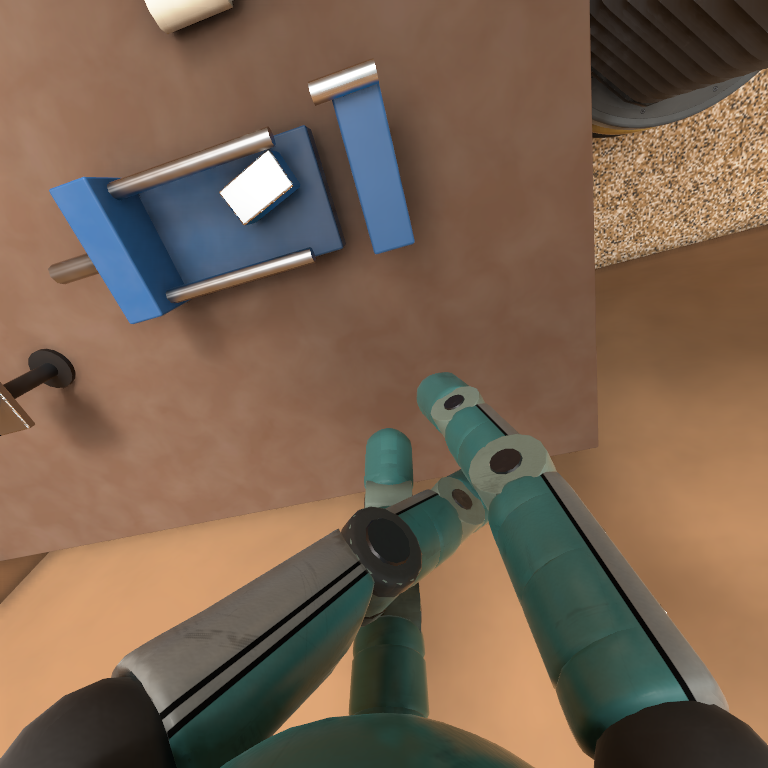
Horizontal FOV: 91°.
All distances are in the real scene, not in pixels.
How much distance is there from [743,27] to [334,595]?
73.3cm

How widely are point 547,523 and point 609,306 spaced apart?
0.955 metres

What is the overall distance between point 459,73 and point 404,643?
349 mm

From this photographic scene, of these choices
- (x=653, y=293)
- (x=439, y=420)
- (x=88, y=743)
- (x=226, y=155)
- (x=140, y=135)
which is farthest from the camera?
(x=653, y=293)

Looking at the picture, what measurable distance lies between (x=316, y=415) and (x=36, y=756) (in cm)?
38.7

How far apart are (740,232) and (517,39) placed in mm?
1193

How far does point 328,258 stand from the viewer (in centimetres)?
34.2

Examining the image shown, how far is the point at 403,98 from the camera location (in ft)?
0.936

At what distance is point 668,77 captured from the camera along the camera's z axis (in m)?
0.593

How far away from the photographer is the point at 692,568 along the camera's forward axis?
342mm

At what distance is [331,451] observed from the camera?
0.444m

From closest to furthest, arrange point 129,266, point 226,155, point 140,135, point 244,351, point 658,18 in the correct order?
point 226,155 → point 129,266 → point 140,135 → point 244,351 → point 658,18

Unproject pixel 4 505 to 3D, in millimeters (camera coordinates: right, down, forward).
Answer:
(-504, 161, 501)

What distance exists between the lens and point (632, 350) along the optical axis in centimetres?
67.8

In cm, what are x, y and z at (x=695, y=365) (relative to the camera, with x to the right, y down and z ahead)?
(48.9, -2.9, 59.3)

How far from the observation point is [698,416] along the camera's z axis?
1.636 ft

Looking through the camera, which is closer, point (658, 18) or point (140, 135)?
point (140, 135)

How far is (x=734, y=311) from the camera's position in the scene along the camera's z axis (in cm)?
69.9

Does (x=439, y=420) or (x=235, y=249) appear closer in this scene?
(x=439, y=420)

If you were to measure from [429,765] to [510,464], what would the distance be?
0.062 meters

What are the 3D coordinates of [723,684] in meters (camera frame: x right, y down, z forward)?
(0.243, 0.215, 0.271)

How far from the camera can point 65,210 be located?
262mm

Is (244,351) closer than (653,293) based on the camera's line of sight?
Yes
